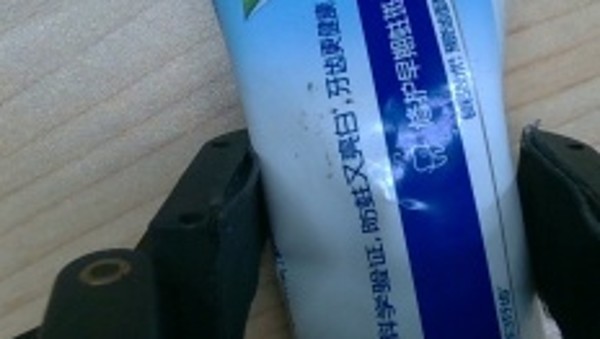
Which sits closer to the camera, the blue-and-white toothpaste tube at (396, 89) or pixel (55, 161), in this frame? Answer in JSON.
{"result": "blue-and-white toothpaste tube at (396, 89)"}

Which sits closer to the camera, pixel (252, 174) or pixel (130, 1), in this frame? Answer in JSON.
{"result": "pixel (252, 174)"}

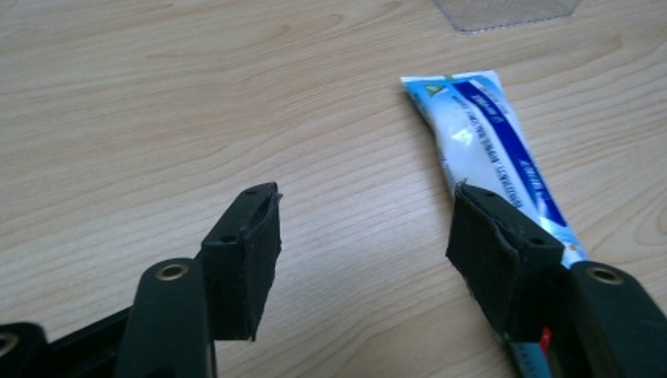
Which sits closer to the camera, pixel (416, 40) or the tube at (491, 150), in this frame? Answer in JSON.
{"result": "tube at (491, 150)"}

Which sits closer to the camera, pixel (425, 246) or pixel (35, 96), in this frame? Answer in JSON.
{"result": "pixel (425, 246)"}

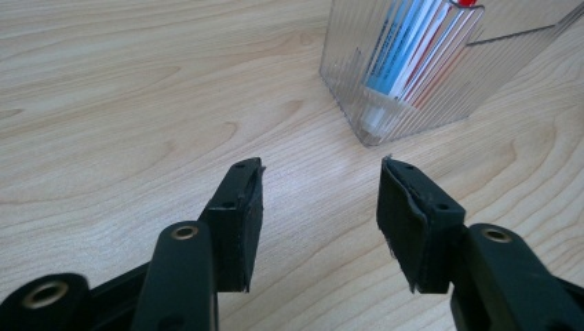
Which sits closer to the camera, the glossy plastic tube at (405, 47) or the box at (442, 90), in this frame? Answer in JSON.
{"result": "glossy plastic tube"}

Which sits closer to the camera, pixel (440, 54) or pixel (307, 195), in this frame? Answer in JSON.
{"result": "pixel (440, 54)"}

